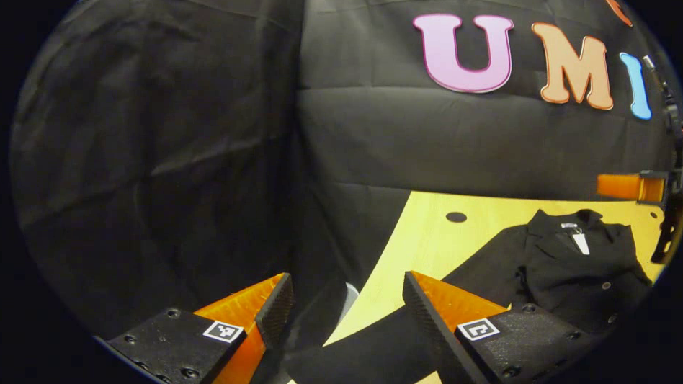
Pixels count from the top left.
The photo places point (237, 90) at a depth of 49.5 cm.
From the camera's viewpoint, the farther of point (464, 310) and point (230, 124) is point (230, 124).
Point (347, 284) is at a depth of 118.8 cm.
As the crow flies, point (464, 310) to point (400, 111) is 79.3 cm.
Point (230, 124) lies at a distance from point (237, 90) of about 10.6 cm.
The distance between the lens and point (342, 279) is 115.2 cm.
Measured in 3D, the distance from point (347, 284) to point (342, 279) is 7.1 cm.
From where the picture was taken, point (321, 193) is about 103.1 cm away.
